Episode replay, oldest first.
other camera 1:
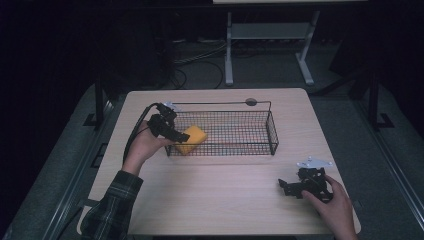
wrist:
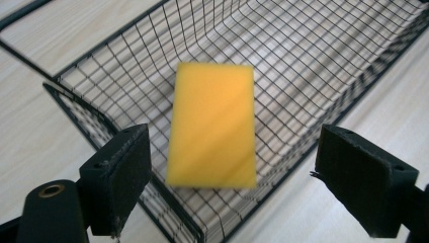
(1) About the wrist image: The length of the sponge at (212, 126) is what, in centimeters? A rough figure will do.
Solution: 11 centimeters
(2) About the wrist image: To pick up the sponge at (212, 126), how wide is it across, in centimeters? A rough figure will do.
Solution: 7 centimeters
